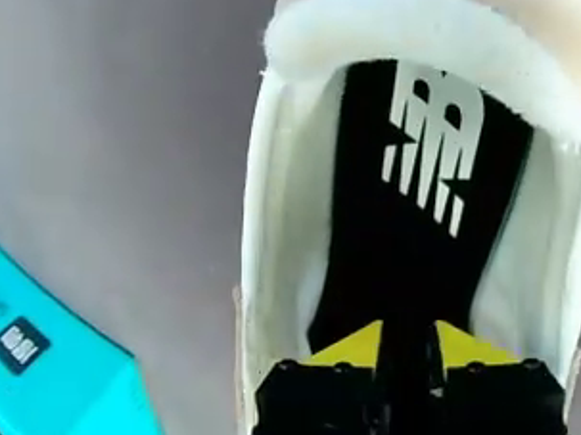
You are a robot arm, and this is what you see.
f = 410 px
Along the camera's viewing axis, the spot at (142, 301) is 11.4 in out.
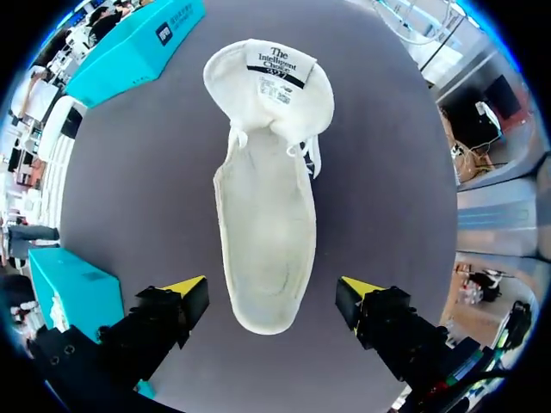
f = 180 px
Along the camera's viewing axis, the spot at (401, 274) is 8.7 in out.
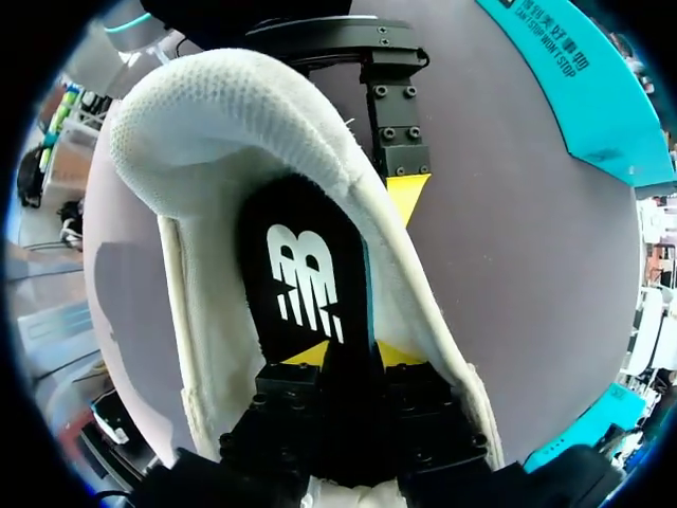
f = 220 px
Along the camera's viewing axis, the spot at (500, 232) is 5.4 in out.
